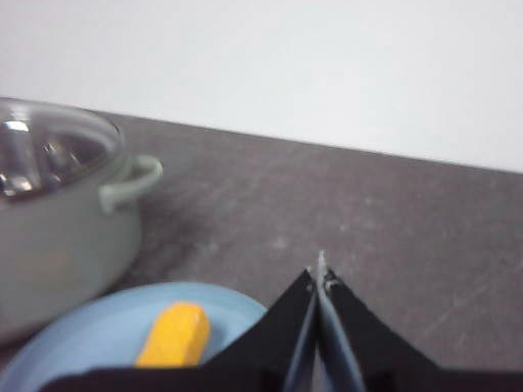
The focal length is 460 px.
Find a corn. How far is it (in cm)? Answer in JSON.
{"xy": [175, 335], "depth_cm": 34.1}
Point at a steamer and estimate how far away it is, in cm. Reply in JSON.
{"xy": [46, 224], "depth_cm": 33.7}
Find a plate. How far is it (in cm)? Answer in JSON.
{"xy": [77, 346], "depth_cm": 36.3}
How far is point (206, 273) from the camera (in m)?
0.476
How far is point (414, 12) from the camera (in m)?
0.703
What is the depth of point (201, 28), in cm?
79.9
